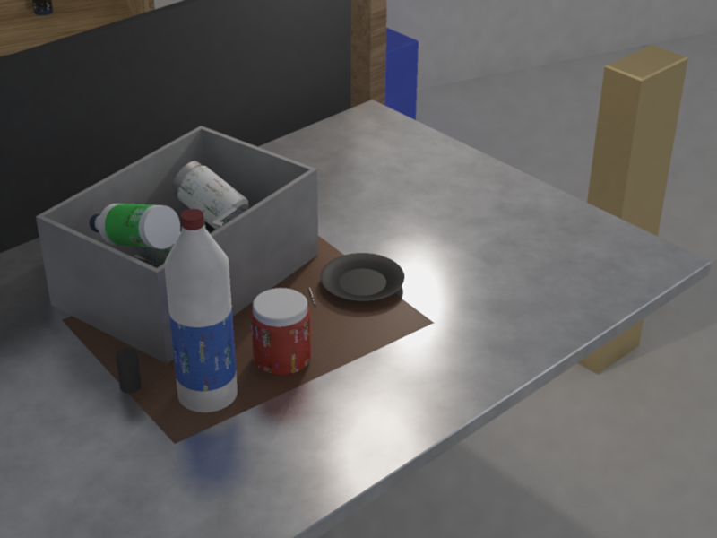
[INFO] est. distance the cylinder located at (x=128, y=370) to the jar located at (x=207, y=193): 38 cm
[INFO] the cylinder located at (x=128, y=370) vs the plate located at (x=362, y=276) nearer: the cylinder
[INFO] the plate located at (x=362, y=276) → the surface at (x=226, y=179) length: 32 cm
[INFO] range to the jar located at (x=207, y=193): 201 cm
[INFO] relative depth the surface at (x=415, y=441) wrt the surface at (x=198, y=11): -57 cm
